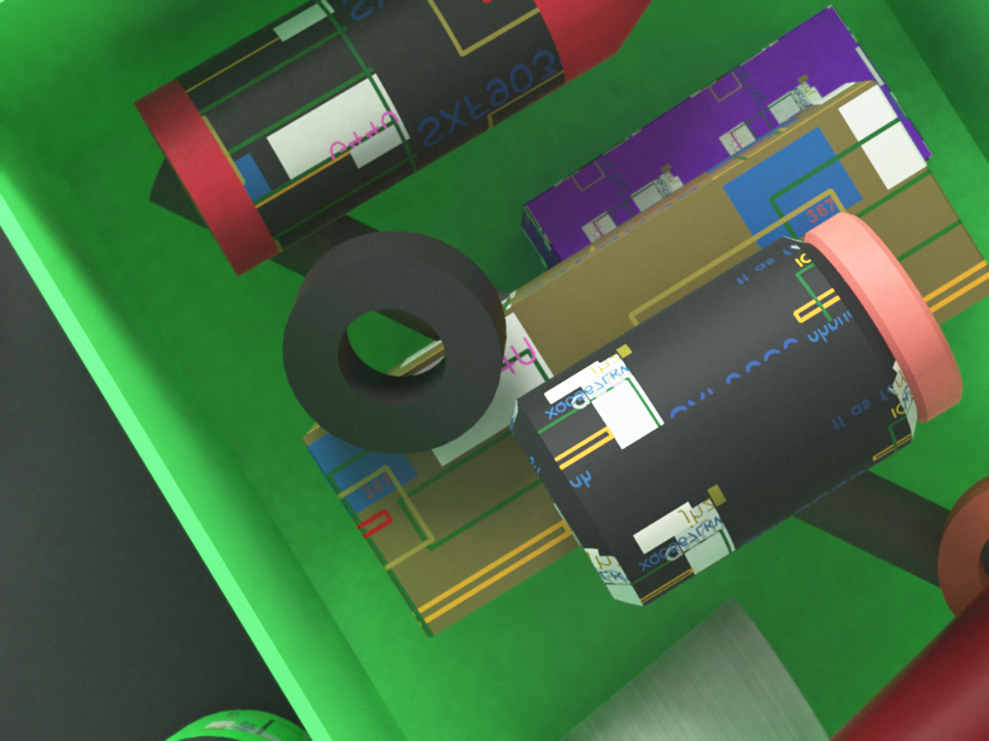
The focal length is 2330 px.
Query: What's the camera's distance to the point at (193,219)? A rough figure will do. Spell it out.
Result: Seven hundred seventy millimetres
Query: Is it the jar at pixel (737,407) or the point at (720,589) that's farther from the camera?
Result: The point at (720,589)
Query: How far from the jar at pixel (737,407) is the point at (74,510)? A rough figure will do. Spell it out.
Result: Three hundred eight millimetres
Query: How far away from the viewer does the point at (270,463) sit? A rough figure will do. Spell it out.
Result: Eight hundred forty-seven millimetres
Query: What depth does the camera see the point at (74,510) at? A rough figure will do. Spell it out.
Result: Eight hundred forty-nine millimetres
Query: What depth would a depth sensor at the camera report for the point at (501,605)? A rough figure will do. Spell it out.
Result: Eight hundred forty-four millimetres
